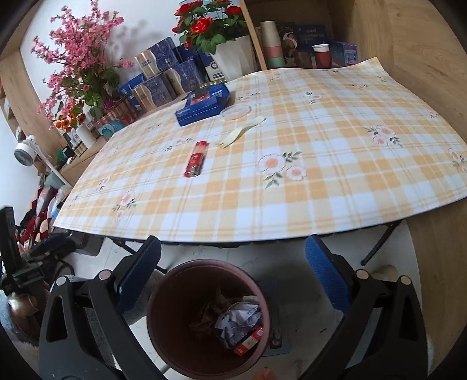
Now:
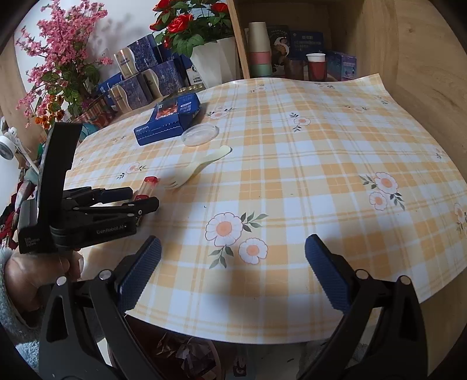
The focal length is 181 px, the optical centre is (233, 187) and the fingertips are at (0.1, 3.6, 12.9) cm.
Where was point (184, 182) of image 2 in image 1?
[232, 141]
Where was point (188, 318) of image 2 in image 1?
[254, 227]
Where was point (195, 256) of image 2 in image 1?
[253, 183]
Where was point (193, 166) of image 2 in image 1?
[237, 131]
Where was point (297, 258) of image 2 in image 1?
[329, 174]
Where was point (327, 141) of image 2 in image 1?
[337, 108]
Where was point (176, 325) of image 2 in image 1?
[243, 235]
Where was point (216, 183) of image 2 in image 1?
[259, 138]
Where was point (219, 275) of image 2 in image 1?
[274, 191]
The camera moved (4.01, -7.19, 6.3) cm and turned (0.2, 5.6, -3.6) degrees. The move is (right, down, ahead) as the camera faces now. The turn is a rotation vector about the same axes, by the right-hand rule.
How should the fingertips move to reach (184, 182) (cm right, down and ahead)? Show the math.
Match in image 1: (232, 141)
Lens distortion: small
With the camera's turn undone = (232, 141) rotated by (-0.2, -5.6, 3.6) degrees = (217, 141)
Disparity in y = 141 - 182 = -41 px
Pixels from centre = 141 - 187 = -46 px
Depth = (focal length * move down - pixels from centre * move ahead) / disparity = (181 * (-7.19) - (-46) * 6.3) / (-41) = (-1301.39 - (-289.8)) / (-41) = -1011.59 / (-41) = 24.7 cm
Right of the camera ≈ -6.9 cm
Down from the camera ≈ -0.7 cm
Offset = (right, down, depth) - fingertips = (-6.9, -0.7, 24.7) - (0.1, 3.6, 12.9) = (-7.0, -4.3, 11.8) cm
Between the fingers? no
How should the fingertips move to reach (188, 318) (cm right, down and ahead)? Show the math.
Match in image 1: (254, 227)
Lens distortion: too large to triangulate
Depth ≈ 12.4 cm
Right of the camera ≈ -3.9 cm
Down from the camera ≈ 11.5 cm
Offset = (right, down, depth) - fingertips = (-3.9, 11.5, 12.4) - (0.1, 3.6, 12.9) = (-4.0, 7.9, -0.5) cm
Between the fingers? no
